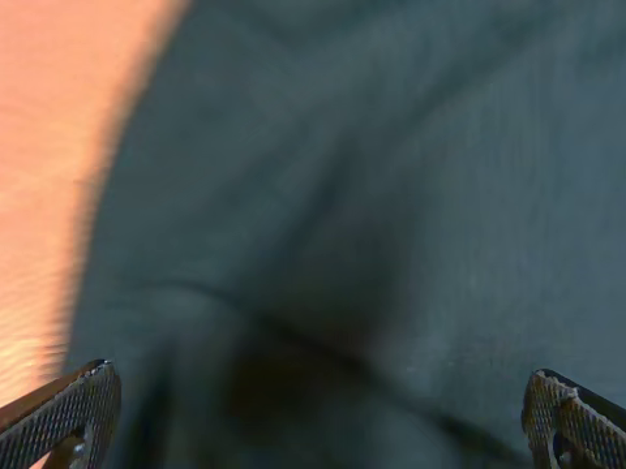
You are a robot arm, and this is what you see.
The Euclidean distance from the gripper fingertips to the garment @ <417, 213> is 0.094 meters.
